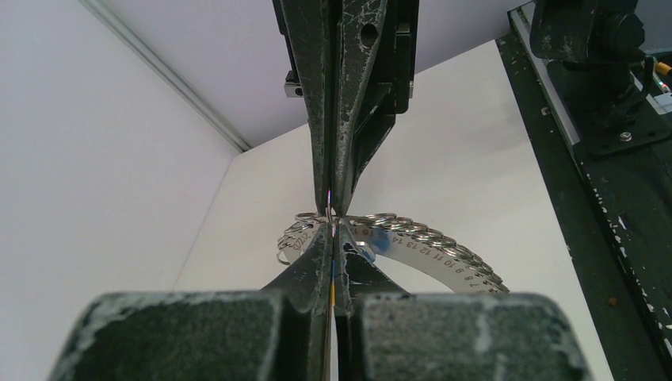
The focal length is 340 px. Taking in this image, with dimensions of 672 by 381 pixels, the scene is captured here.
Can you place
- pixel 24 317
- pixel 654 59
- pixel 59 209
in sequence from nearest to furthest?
pixel 654 59 → pixel 24 317 → pixel 59 209

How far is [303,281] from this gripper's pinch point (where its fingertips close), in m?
0.07

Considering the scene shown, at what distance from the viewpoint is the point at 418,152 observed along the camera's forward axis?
55.2 centimetres

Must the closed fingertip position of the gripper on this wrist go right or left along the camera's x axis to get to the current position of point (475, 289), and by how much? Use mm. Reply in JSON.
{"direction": "right", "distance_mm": 77}

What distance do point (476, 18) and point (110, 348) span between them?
777 millimetres

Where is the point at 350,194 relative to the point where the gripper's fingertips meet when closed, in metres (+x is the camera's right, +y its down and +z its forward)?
(0.008, -0.017, 0.014)

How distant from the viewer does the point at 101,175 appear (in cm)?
64.8

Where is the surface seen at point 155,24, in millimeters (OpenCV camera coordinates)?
(-406, -374, 751)

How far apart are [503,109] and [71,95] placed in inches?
30.08

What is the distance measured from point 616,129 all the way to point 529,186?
0.11 m

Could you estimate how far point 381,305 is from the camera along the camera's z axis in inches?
1.29

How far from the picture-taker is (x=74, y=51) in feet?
2.18

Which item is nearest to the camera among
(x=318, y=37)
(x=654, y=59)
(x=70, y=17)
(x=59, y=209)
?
(x=318, y=37)

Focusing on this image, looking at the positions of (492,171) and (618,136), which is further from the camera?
(492,171)

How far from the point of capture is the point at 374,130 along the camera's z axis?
0.19 meters

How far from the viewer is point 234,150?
972 millimetres

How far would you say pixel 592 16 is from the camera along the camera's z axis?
319 millimetres

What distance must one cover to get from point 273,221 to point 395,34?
0.53 metres

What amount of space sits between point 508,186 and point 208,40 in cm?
69.5

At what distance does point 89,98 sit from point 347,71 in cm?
72.7

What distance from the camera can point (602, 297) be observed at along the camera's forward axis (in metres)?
0.31

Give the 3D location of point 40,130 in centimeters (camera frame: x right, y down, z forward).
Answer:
(-51.3, -10.8, 58.1)

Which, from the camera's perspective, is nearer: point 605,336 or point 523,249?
point 605,336

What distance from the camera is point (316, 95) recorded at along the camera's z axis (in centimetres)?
15.2

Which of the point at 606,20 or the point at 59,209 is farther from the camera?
the point at 59,209

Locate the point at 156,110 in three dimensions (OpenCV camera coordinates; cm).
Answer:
(-42.3, -19.1, 78.7)

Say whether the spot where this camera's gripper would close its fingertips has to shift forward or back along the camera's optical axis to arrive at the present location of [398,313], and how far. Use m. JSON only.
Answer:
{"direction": "back", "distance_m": 0.117}
